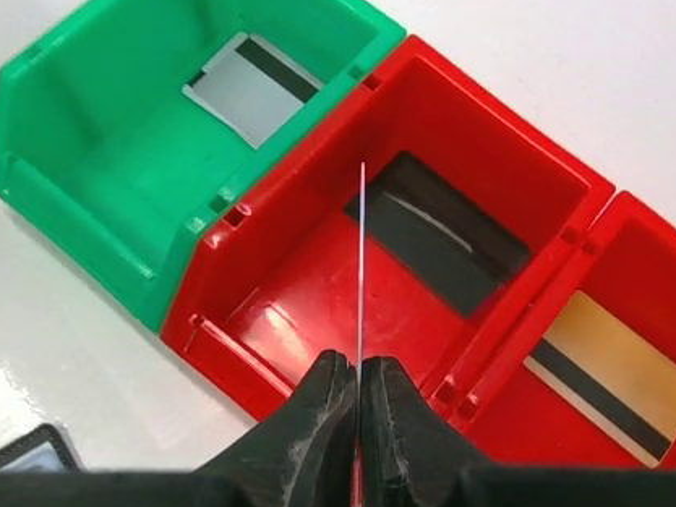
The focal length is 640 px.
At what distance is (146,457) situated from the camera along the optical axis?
12.06 inches

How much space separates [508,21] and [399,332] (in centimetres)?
21.5

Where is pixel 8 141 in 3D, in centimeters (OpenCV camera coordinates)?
(-15.2, -5.1, 30.4)

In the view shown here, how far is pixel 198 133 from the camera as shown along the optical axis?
0.363 metres

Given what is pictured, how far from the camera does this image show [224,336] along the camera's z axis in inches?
11.07

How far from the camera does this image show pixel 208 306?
290 mm

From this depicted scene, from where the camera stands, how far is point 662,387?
1.046 feet

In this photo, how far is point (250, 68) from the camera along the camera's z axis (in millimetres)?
374

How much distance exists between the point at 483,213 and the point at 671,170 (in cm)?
12.4

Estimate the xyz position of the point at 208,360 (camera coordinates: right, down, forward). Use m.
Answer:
(-0.058, 0.049, 0.288)

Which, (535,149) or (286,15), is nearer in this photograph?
(535,149)

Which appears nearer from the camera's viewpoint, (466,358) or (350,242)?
(466,358)

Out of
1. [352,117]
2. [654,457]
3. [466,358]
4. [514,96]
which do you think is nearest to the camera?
[466,358]

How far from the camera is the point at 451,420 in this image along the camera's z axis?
0.238 meters

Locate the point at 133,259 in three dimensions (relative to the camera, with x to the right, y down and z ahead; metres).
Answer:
(-0.093, 0.003, 0.294)

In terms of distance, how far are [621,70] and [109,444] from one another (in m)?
0.365

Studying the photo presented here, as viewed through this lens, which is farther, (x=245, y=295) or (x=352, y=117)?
(x=245, y=295)

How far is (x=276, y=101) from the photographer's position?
0.368 meters

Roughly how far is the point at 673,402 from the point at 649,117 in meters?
0.174

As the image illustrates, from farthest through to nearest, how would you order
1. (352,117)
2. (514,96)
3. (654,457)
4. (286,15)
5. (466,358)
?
(514,96) → (286,15) → (654,457) → (352,117) → (466,358)

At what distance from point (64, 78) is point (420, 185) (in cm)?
18.5

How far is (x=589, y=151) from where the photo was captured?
0.373 meters

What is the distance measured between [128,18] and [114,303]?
13.9 centimetres
